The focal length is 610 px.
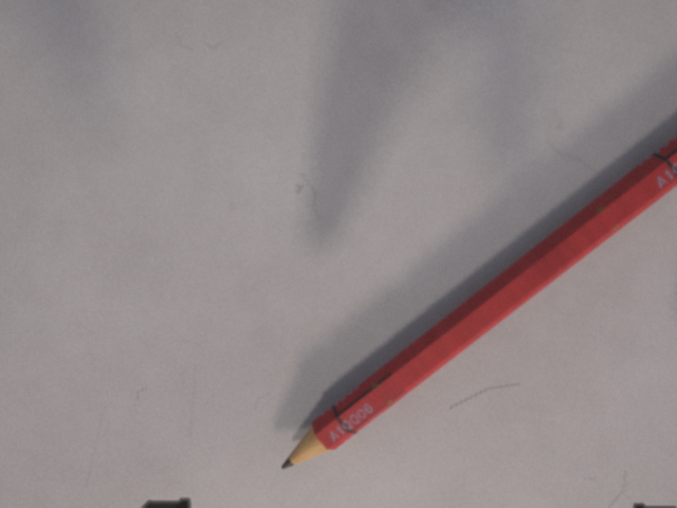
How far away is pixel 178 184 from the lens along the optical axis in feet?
0.424

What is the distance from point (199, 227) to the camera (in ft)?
0.426

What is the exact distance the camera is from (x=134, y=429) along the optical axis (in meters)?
0.138

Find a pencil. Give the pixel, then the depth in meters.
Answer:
(549, 259), 0.114 meters

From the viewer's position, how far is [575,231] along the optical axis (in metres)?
0.113

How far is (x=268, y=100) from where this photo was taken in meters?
0.125

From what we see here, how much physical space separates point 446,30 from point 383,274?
1.97 inches

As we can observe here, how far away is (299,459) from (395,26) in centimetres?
9.0

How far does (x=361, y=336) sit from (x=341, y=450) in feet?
0.085

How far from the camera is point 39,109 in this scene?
0.430 feet

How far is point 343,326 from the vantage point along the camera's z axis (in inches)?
5.07

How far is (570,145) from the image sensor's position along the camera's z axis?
0.387 feet

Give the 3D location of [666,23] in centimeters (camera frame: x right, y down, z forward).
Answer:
(6.2, -4.4, 11.3)

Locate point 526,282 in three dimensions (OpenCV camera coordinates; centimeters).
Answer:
(3.6, 0.5, 11.5)

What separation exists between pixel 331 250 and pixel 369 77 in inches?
1.40
